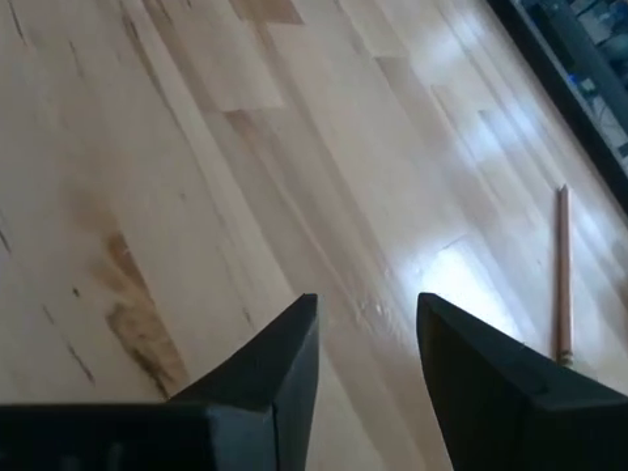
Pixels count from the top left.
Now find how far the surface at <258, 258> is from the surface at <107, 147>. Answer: 0.060 meters
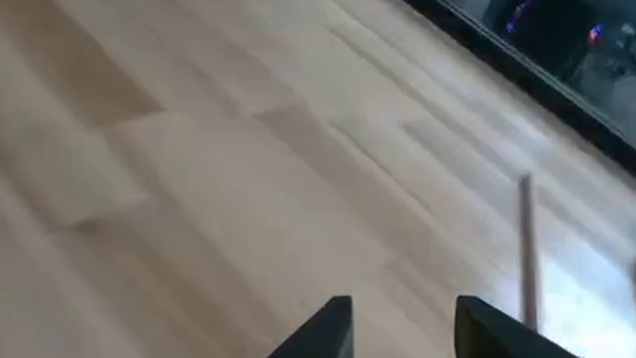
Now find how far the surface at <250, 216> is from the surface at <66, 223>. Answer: 0.080 meters
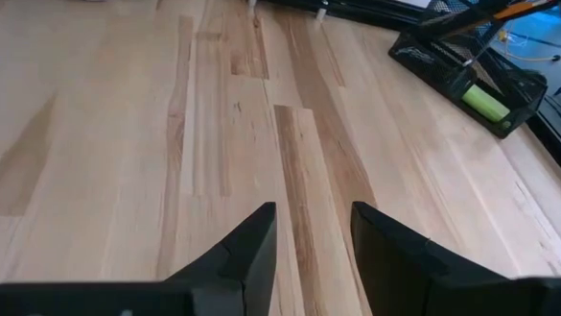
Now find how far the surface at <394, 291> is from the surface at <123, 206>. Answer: 0.202 meters
